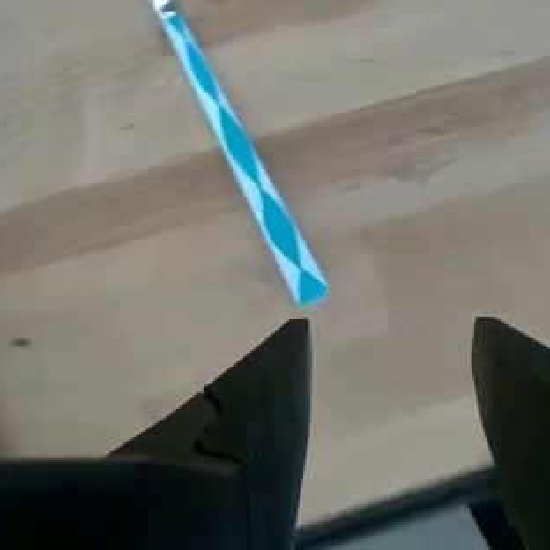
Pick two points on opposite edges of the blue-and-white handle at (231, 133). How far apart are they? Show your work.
True size ≈ 12.2 cm
Edges: (172, 13), (316, 302)
Apparent size = √((316 − 172)² + (302 − 13)²) = 323 px
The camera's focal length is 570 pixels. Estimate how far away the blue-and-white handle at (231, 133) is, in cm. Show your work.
Depth = focal length × true size ÷ apparent size = 570 × 12.2 ÷ 323 = 21.5 cm
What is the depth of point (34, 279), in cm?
22.1
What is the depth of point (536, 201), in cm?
24.4
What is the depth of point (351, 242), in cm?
23.6
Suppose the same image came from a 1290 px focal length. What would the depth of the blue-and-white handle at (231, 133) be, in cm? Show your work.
Depth = focal length × true size ÷ apparent size = 1290 × 12.2 ÷ 323 = 48.7 cm
